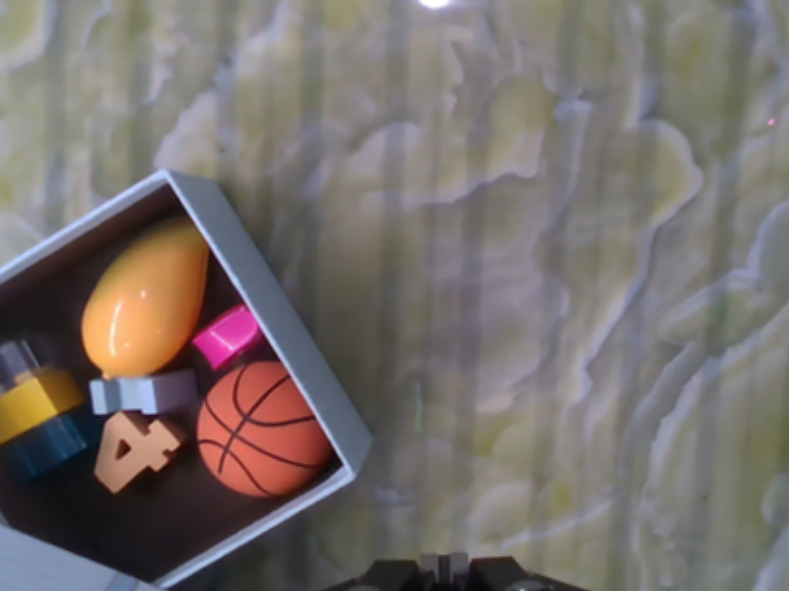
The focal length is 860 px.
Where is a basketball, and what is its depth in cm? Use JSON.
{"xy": [263, 428], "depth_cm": 36.3}
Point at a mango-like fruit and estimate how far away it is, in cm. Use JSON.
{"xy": [143, 302], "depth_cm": 38.3}
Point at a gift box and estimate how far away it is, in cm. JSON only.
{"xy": [129, 378], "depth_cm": 39.5}
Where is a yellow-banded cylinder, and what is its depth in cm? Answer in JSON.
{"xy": [25, 403], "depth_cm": 38.8}
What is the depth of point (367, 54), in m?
0.41
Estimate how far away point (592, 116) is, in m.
0.41
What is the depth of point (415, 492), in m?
0.43
